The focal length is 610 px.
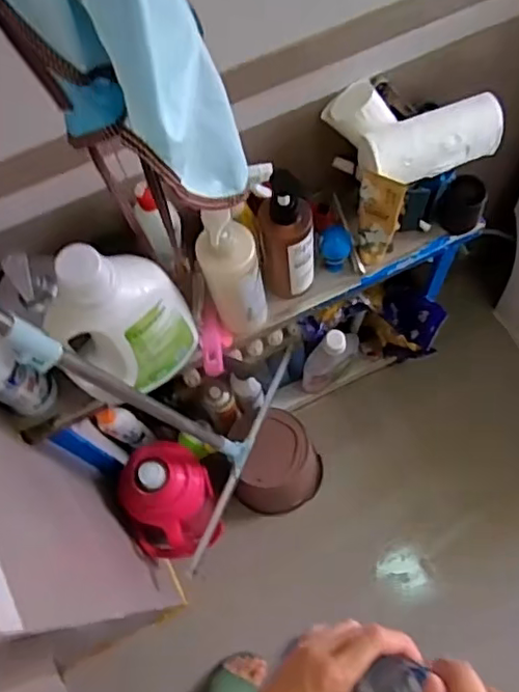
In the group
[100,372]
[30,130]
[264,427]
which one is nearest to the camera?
[30,130]

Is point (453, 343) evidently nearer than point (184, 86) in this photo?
No

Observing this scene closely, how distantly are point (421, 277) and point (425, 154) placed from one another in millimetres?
406

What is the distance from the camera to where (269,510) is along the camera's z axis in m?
1.311

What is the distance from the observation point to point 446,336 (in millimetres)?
1546

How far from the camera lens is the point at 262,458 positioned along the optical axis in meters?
1.183

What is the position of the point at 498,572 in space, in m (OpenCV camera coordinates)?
(0.677, 0.641, 1.624)

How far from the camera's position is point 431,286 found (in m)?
1.142

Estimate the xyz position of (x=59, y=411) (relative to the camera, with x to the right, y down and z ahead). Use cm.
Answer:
(-27.1, 9.3, 86.6)

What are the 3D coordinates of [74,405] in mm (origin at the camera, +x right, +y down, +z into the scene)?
(-252, 85, 869)

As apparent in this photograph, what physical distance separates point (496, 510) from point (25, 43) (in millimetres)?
1607

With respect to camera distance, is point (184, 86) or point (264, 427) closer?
point (184, 86)

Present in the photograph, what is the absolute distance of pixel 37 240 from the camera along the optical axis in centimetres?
79.6

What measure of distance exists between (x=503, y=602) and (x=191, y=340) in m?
1.311

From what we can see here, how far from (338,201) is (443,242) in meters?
0.168

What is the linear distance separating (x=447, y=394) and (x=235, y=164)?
1.311m

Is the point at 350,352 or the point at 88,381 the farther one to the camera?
the point at 350,352

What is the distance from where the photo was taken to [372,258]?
89.5 centimetres

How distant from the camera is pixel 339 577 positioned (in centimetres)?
167.6

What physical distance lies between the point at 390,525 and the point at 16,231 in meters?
1.305

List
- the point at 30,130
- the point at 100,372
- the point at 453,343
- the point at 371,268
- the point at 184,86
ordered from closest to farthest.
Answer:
the point at 184,86 → the point at 30,130 → the point at 100,372 → the point at 371,268 → the point at 453,343

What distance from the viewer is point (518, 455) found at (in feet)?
5.132

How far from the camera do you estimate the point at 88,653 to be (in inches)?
50.82
